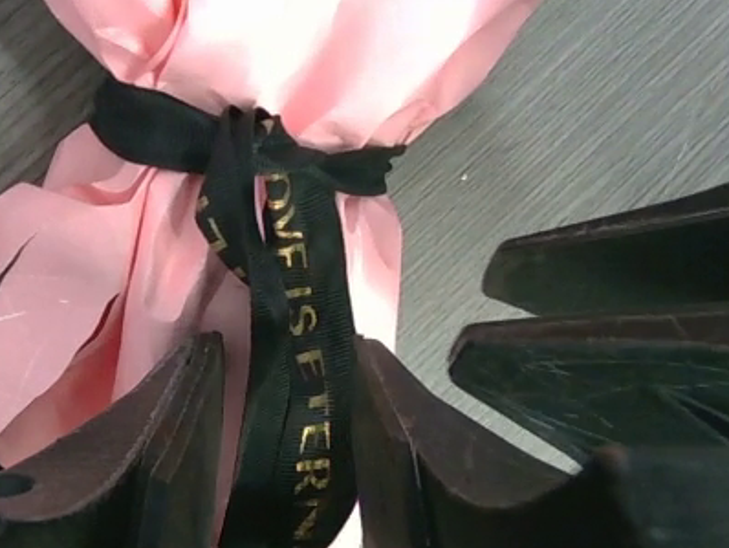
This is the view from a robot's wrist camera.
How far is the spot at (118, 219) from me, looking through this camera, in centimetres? Close to 13.6 cm.
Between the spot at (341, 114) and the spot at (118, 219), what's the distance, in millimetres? approx 51 mm
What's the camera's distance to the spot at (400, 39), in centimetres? The camera is 15.0 cm from the spot at (400, 39).
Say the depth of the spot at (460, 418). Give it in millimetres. It's roughly 97 mm from the lens.
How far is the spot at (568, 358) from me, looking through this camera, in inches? 4.9 in or so.
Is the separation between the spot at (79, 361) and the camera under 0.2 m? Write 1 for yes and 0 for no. 1
